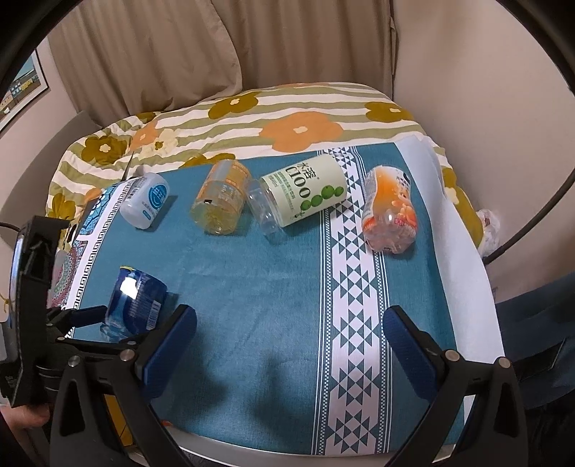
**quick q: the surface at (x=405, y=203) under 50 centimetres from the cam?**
Yep

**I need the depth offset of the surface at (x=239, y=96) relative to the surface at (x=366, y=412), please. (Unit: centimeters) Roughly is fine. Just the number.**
79

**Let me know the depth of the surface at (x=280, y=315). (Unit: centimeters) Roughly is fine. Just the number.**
21

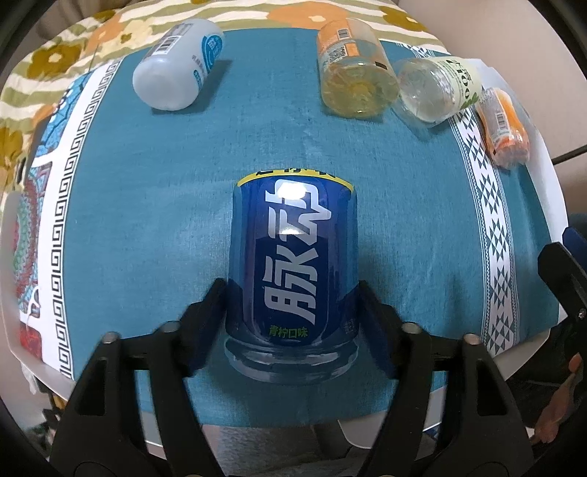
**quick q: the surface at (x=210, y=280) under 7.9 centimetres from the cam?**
Nope

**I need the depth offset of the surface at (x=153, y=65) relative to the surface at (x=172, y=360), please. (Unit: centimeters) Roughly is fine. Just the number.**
6

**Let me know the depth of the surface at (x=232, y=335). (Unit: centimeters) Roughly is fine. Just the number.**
8

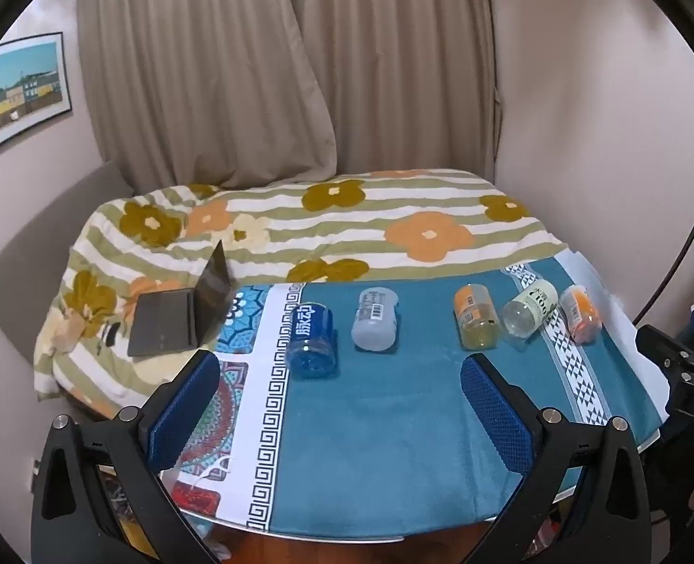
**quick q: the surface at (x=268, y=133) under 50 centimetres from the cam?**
Nope

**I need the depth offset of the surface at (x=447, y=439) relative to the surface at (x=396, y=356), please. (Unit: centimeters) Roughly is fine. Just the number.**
-10

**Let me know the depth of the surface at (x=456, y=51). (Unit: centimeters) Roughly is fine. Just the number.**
103

